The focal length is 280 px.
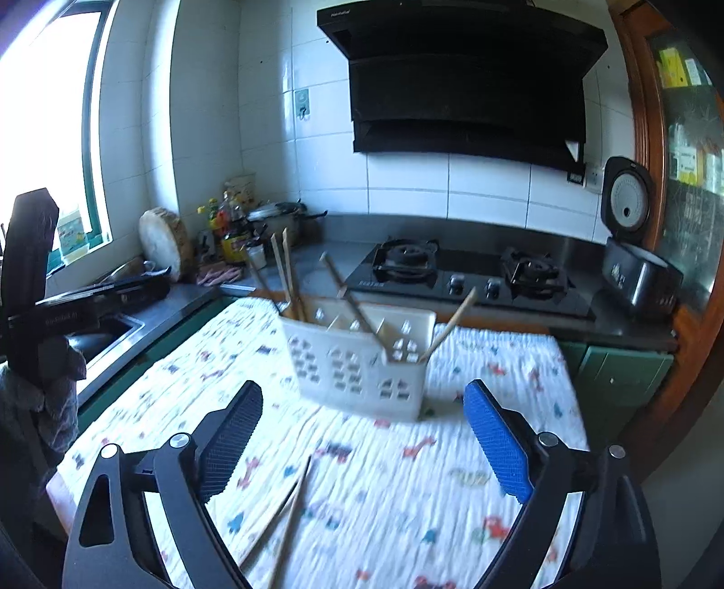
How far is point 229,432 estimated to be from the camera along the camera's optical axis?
0.268ft

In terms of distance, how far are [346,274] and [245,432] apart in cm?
79.5

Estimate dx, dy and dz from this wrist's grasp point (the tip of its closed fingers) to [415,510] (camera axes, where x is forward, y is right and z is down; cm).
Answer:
(11.4, 5.8, 18.4)

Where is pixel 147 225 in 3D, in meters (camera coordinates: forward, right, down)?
(0.803, -0.817, -0.318)

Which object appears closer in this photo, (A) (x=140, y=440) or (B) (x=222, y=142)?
(A) (x=140, y=440)

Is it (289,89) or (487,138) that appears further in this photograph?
(289,89)

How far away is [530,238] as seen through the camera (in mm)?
930

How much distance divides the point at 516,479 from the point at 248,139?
150.1cm

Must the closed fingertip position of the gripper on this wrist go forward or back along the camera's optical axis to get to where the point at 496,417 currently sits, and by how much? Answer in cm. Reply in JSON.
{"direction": "back", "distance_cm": 4.5}

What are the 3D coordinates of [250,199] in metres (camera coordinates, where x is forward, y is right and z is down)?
(1.222, -0.546, -0.539)

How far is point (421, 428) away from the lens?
347 mm

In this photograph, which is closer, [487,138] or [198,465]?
[198,465]

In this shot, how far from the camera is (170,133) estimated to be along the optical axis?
0.74 metres

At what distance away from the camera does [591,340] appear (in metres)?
0.54

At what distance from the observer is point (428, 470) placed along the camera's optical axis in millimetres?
287

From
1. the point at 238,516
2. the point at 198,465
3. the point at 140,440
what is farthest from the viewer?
the point at 140,440

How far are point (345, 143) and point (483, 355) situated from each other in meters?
0.98

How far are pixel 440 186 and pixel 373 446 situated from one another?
972 mm

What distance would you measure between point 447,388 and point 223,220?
0.97m

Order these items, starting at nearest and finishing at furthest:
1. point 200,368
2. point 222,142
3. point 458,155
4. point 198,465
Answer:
point 198,465 < point 200,368 < point 458,155 < point 222,142

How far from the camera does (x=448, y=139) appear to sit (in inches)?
32.99

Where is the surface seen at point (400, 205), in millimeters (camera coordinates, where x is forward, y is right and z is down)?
(1077, 162, -419)

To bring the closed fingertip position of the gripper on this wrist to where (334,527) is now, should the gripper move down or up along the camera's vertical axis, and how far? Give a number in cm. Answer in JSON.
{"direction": "down", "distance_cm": 19.7}

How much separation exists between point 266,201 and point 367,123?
0.63 metres

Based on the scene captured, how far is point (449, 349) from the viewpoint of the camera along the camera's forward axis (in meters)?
0.50

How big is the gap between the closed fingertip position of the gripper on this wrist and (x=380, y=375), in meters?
0.20

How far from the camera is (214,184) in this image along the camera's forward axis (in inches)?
41.29
